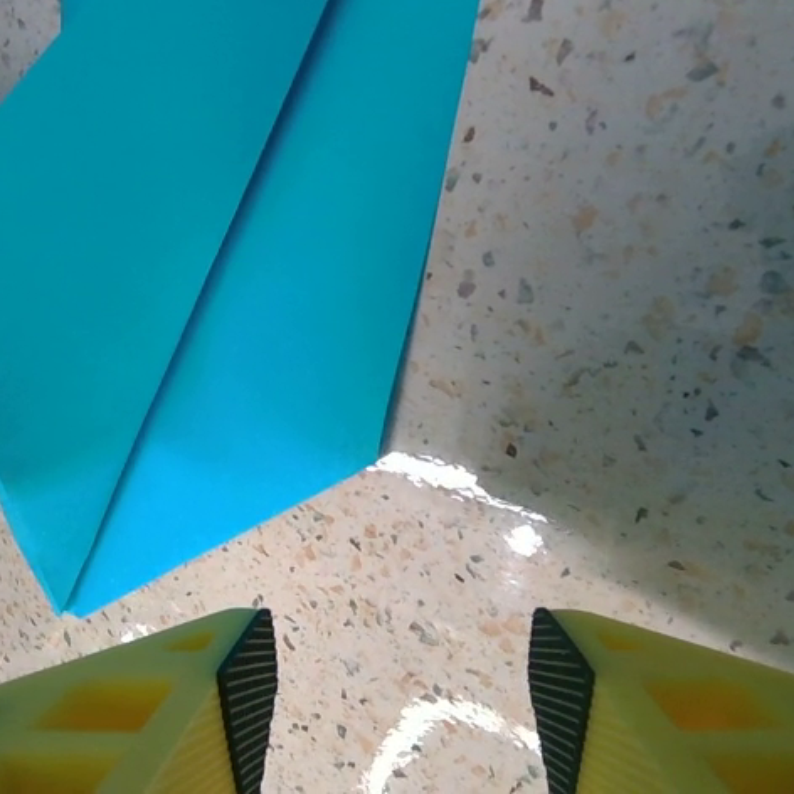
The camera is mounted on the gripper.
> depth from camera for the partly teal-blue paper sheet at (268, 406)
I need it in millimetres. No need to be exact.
134
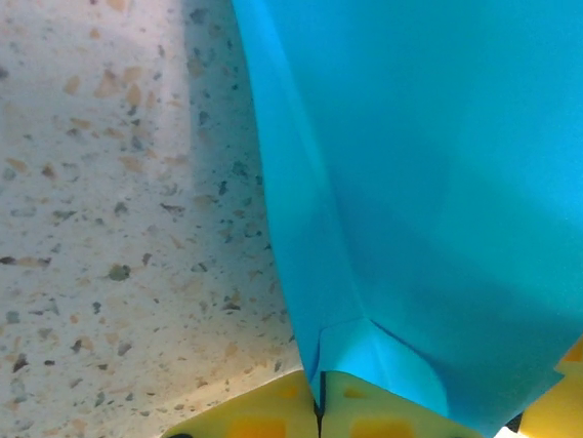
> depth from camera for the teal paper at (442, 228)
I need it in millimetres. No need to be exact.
86
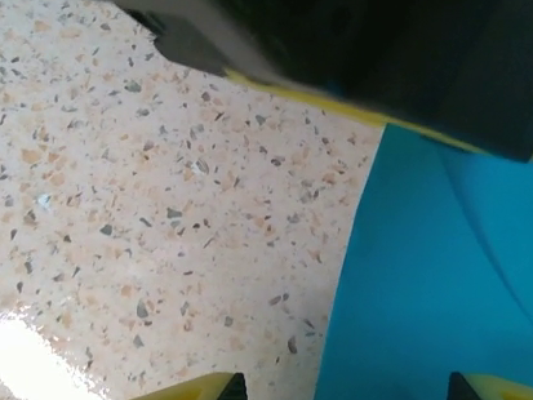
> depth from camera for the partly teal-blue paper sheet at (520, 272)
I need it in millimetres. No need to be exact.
127
